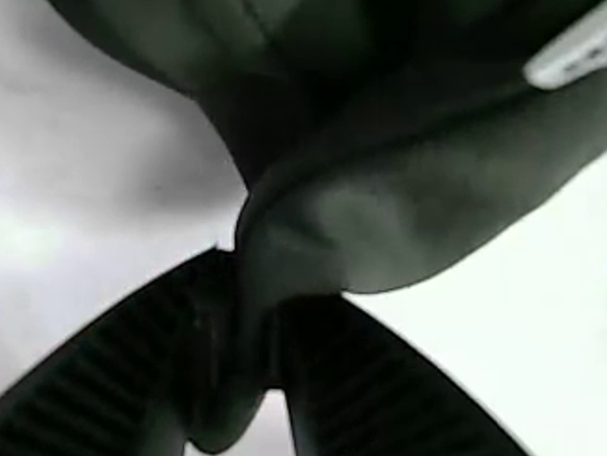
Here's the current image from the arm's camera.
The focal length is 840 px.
which is nearer, the spot at pixel 511,348 or the spot at pixel 228,147
the spot at pixel 228,147
State how much farther from the camera the spot at pixel 576,280 is than the spot at pixel 198,369. [cm]
about 5 cm
Quick one: depth of the spot at pixel 80,13? [cm]
about 12 cm
Looking at this photo, what's the depth of the spot at pixel 80,289? [cm]
about 16 cm
